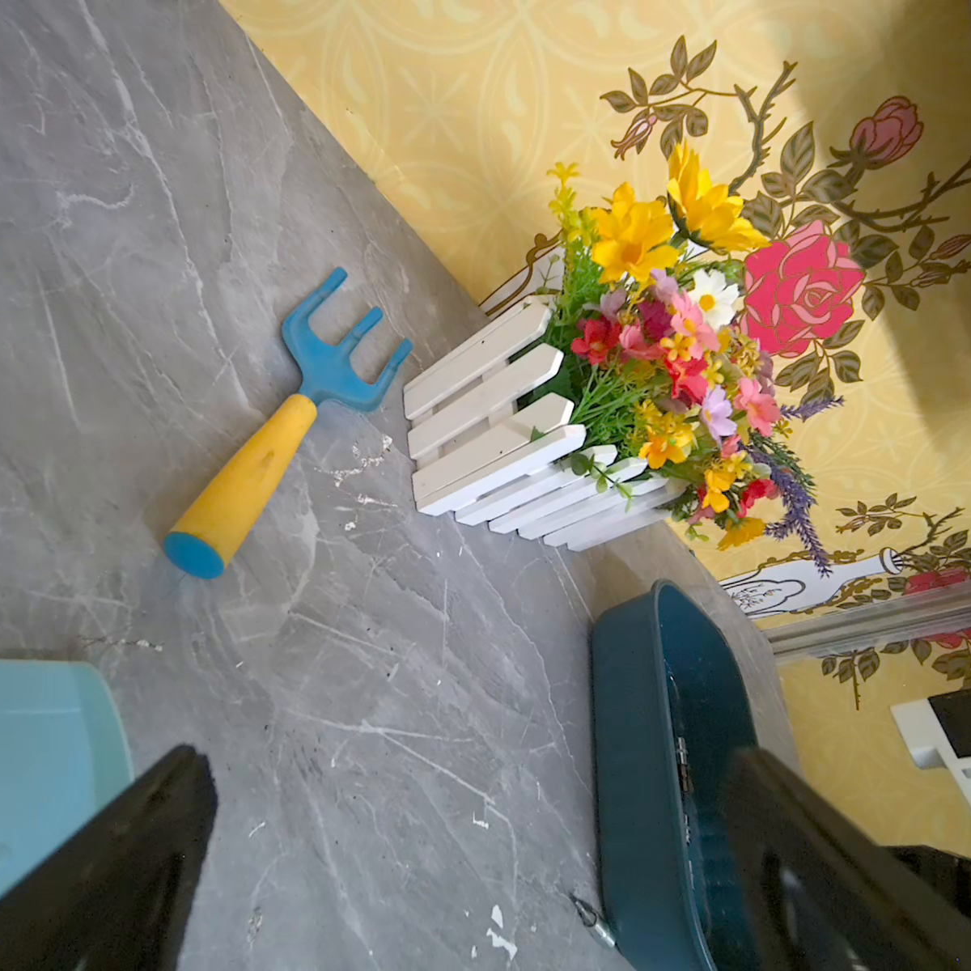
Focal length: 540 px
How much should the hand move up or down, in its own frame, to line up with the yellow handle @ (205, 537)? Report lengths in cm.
The up/down offset of the yellow handle @ (205, 537) from the tool axis, in the end effector's frame, is 3cm down.
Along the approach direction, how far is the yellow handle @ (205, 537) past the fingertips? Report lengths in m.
Around 0.11m to go.
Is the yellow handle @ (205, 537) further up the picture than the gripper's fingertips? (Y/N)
Y.
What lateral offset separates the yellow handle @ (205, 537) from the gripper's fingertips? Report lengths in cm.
10cm to the left to line up with the yellow handle @ (205, 537).
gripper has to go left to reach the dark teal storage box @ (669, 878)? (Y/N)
N.
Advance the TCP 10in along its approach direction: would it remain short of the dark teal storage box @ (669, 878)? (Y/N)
N.
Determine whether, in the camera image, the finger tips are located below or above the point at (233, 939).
In the camera image, the finger tips are above the point at (233, 939).
